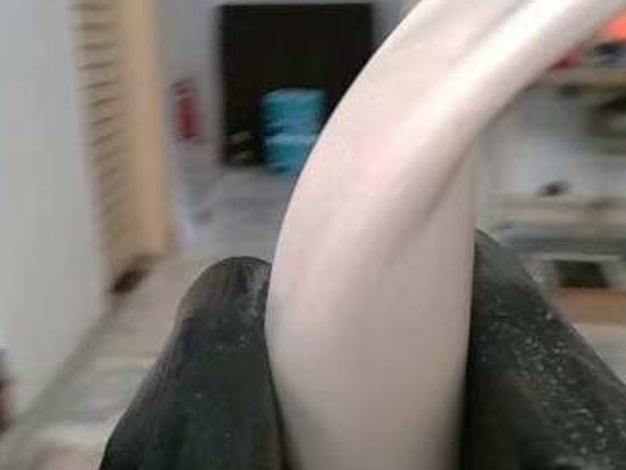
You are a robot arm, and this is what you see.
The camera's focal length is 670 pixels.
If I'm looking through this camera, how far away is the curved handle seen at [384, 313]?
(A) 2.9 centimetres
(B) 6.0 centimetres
B
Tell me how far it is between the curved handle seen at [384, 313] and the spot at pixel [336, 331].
0.5 centimetres.
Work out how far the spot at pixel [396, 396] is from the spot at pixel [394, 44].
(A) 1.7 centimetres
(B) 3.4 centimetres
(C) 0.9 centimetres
B
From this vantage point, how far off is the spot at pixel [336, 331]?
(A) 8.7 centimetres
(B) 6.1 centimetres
B
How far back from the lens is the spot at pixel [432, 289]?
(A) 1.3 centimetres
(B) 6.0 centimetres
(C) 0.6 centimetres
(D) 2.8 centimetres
B
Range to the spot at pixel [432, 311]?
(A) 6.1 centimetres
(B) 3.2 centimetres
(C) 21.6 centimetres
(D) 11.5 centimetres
A
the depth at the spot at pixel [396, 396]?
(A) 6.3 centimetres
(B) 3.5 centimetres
A
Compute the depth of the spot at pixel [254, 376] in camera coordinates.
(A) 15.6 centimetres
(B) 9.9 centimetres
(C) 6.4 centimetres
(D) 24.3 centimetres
C
